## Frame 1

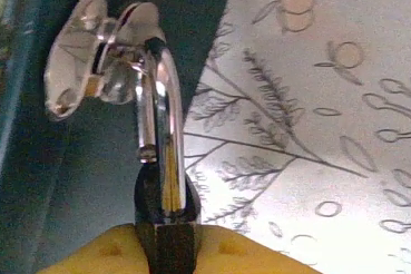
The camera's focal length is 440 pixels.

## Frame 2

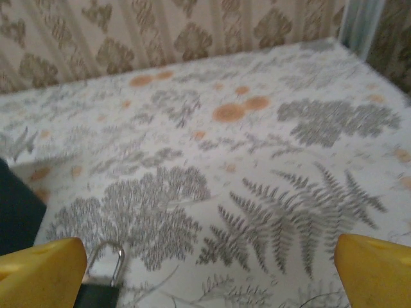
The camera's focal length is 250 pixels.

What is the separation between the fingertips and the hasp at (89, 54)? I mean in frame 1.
Approximately 4.8 centimeters.
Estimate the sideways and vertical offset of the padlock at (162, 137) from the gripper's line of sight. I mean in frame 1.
Move the gripper 0.2 centimeters to the left and 3.2 centimeters up.
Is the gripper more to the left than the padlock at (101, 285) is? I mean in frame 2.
No.
